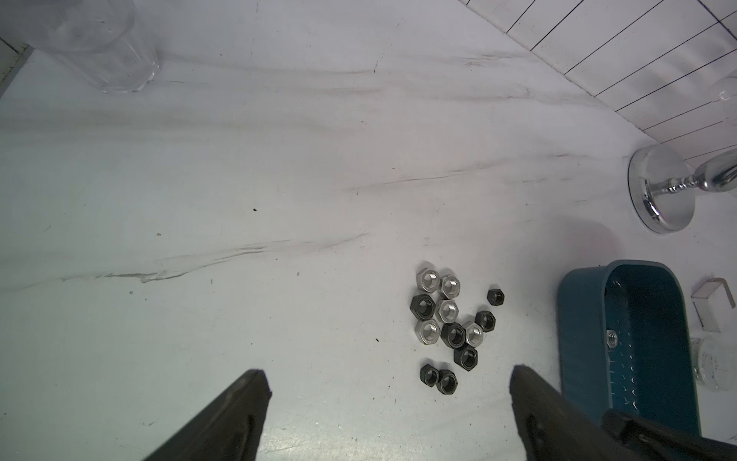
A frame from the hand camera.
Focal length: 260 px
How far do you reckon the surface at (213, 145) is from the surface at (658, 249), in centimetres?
About 67.7 cm.

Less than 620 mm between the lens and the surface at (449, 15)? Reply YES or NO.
YES.

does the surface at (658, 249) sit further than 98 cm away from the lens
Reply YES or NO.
NO.

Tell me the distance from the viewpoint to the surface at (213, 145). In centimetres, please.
About 23.9 cm.

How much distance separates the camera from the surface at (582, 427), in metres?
About 0.069 m.

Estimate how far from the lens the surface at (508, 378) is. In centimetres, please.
About 31.4 cm.

